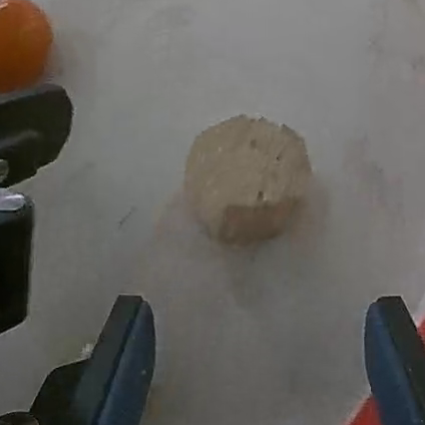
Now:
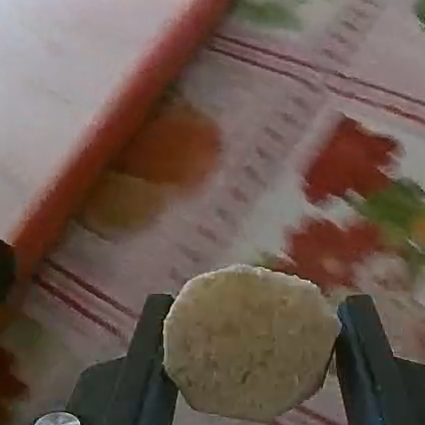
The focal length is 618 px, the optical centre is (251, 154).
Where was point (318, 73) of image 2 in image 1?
out of view
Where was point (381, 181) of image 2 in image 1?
out of view
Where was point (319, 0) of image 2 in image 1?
out of view
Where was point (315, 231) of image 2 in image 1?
out of view
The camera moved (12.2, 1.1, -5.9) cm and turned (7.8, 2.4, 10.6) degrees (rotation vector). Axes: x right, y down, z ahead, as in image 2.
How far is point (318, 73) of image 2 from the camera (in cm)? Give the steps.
In image 1: out of view, so can't triangulate
Estimated depth ≈ 24.8 cm
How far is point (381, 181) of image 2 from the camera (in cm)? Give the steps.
In image 1: out of view, so can't triangulate
Estimated depth ≈ 21.4 cm
